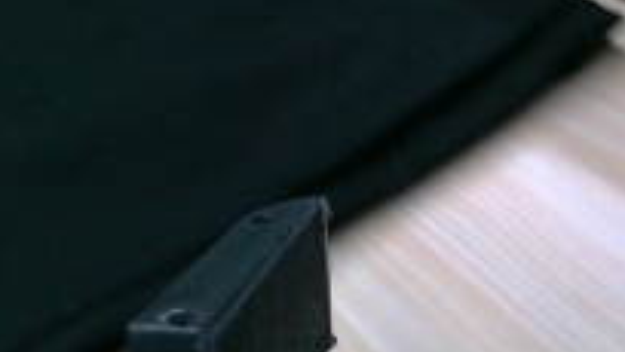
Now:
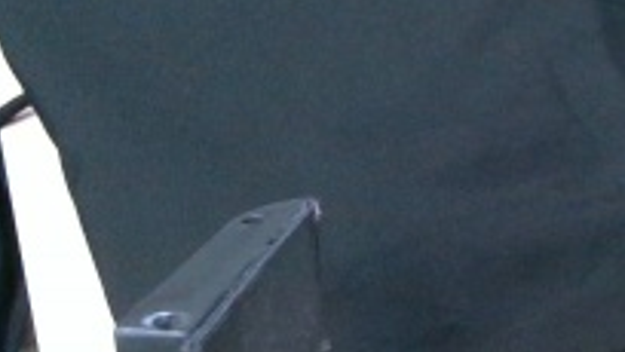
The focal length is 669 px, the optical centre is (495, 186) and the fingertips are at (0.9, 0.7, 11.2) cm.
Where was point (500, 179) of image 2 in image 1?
[250, 27]
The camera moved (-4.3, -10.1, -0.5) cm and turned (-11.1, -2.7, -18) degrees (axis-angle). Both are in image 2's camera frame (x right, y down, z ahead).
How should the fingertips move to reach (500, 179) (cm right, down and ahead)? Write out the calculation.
Same point in image 1: (250, 27)
Lens distortion: small
Without the rotation = (250, 27) rotated by (11.1, 2.7, 18) degrees = (353, -183)
Parallax in y = -183 − 179 = -362 px
Pixels from centre = -183 − 186 = -369 px
Depth = (focal length × move down − pixels from centre × move ahead) / parallax = (669 × (-10.1) − (-369) × (-0.5)) / (-362) = (-6756.9 − 184.5) / (-362) = -6941.4 / (-362) = 19.2 cm
Right of the camera = (x − centre x) × depth / focal length = (500 − 495) × 19.2 / 669 = 0.1 cm
Down from the camera = (y − centre y) × depth / focal length = (179 − 186) × 19.2 / 669 = -0.2 cm
From the fingertips = (right, down, depth) − fingertips = (0.1, -0.2, 19.2) − (0.9, 0.7, 11.2) = (-0.8, -0.9, 8.0) cm
Is that point where the fingertips would close? no
